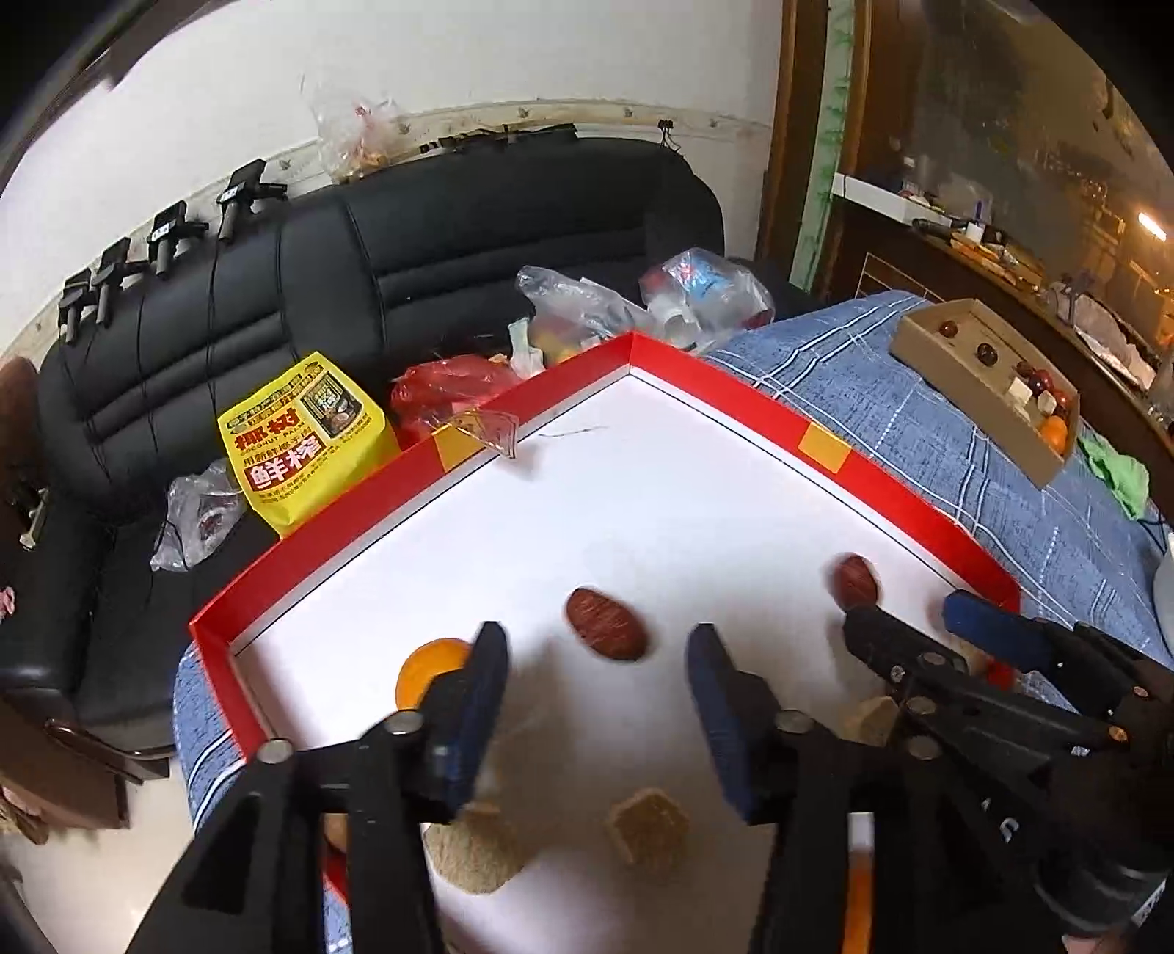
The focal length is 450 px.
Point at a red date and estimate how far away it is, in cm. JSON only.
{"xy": [606, 624], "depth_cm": 15.4}
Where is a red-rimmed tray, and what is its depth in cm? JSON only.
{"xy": [705, 390], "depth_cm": 23.5}
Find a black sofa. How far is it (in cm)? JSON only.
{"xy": [441, 243], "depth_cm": 75.8}
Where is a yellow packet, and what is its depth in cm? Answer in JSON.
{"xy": [309, 441], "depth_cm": 55.7}
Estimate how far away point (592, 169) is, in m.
0.798
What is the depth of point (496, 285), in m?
0.846
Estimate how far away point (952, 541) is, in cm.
17.3
